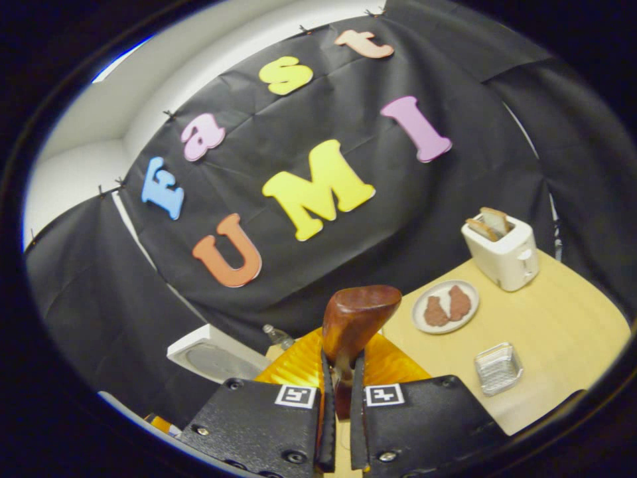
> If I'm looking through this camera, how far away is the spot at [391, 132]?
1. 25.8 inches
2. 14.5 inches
1
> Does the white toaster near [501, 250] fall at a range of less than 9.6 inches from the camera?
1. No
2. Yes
1
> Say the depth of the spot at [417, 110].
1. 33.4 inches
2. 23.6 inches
2
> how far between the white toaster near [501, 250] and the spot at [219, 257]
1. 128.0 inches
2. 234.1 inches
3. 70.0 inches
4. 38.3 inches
4
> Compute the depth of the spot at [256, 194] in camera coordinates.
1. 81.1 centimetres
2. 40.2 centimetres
1
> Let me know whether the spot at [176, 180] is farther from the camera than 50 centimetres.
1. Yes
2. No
1
